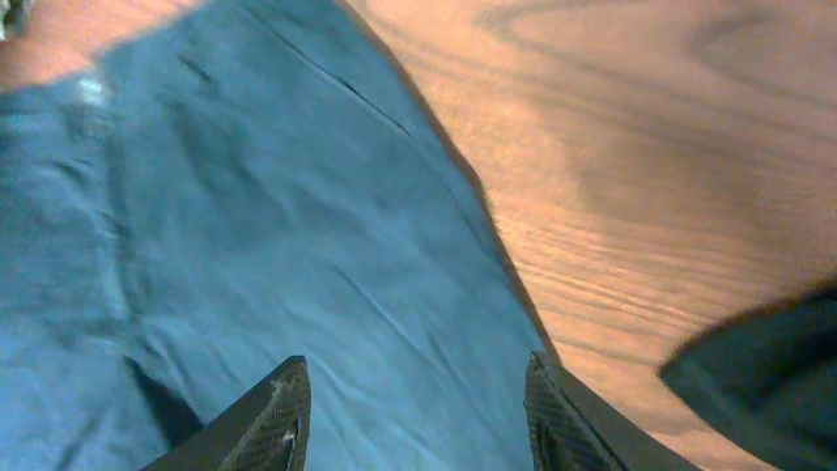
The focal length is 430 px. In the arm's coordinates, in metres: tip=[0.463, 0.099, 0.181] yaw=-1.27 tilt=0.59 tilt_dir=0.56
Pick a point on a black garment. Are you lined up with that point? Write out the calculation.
Black garment: pixel (753, 374)
Spot straight below the gripper: (464, 327)
Offset right in the image ~ 0.163 m
Offset up in the image ~ -0.022 m
Image right, in the arm's axes = (cos(yaw), sin(yaw)) = (cos(-1.27), sin(-1.27)) = (0.296, -0.955)
Image up, in the arm's axes = (-sin(yaw), cos(yaw)) = (0.955, 0.296)
Move = offset right * image right + offset up * image up = 0.163 * (0.296, -0.955) + (-0.022) * (0.955, 0.296) = (0.027, -0.162) m
New position = tip + move = (0.463, 0.099) + (0.027, -0.162) = (0.490, -0.063) m
Length of the move = sqrt(0.027**2 + (-0.162)**2) = 0.164 m
Lined up (within 0.02 m)? 0.164 >= 0.02, so no
